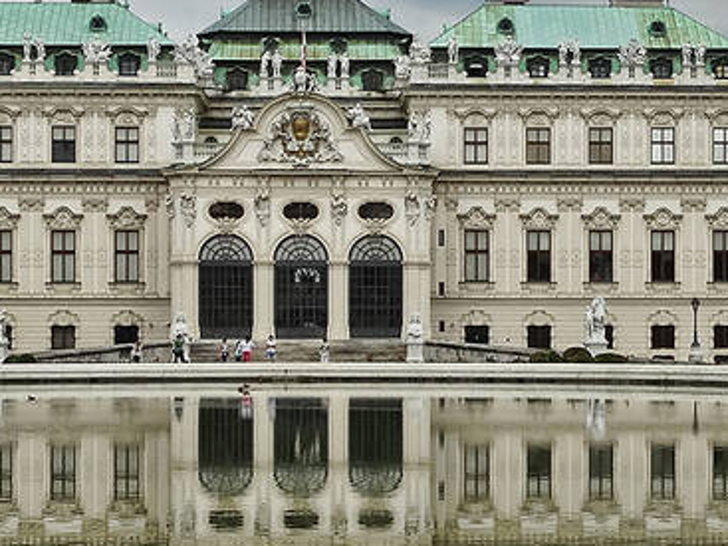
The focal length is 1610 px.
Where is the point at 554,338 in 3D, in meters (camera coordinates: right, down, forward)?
(8.57, 2.96, 72.72)

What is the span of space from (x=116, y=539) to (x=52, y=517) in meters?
2.05

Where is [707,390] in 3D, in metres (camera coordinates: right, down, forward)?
(10.79, 3.69, 50.99)

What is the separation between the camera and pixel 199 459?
27.7 metres

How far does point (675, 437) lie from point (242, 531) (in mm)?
15130

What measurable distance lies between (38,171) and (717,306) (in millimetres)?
31172

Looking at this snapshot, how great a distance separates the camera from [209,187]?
2732 inches

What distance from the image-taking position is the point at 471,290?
2866 inches

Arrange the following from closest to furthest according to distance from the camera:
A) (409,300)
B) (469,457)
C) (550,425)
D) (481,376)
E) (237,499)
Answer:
(237,499)
(469,457)
(550,425)
(481,376)
(409,300)

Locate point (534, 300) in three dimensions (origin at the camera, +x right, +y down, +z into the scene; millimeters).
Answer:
(7678, 1260, 72788)

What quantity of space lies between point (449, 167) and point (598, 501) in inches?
2006

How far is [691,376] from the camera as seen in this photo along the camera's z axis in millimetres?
53123

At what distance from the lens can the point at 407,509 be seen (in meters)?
21.6

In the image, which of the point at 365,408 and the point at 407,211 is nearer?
the point at 365,408

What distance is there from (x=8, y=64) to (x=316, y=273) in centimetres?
1697

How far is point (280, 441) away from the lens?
31.6 meters

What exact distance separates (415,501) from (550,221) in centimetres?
5181

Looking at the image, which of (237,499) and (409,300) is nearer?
(237,499)

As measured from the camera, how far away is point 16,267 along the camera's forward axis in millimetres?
71837

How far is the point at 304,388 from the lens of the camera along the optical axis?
51792mm

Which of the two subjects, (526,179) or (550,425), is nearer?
(550,425)

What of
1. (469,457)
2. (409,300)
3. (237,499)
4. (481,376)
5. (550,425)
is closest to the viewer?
(237,499)

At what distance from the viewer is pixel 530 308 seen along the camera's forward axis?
72833mm
